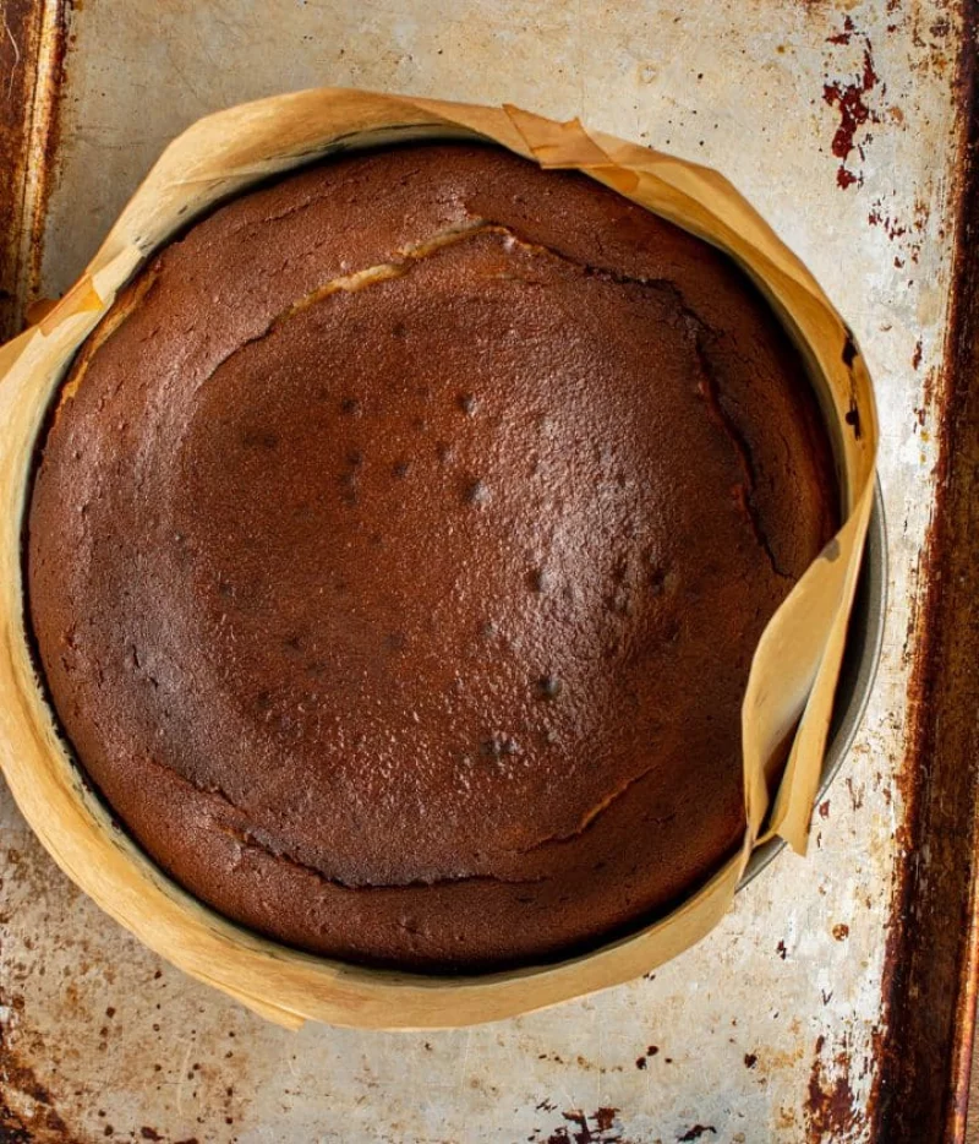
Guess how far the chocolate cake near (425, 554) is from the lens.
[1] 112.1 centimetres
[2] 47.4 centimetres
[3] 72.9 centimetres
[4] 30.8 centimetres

2

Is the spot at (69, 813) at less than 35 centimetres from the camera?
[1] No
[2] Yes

1

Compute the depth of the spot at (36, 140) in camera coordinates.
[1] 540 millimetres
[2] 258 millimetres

1

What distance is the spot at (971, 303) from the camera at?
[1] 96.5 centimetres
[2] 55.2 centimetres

2

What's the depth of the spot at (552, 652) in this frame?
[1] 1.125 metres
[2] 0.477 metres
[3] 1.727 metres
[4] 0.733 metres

2

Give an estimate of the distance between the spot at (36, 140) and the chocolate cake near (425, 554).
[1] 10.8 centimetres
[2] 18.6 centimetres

2

